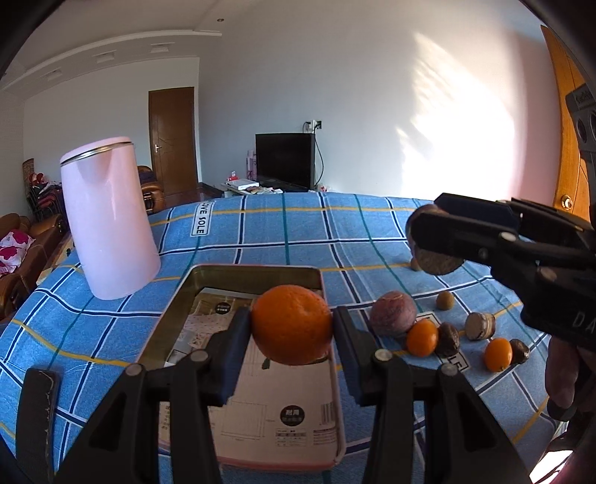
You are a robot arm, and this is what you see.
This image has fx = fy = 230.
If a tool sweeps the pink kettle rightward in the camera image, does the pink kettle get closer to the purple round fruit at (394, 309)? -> Yes
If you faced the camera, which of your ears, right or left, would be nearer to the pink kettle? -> Right
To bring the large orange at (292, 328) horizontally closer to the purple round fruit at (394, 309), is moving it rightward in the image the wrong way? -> No
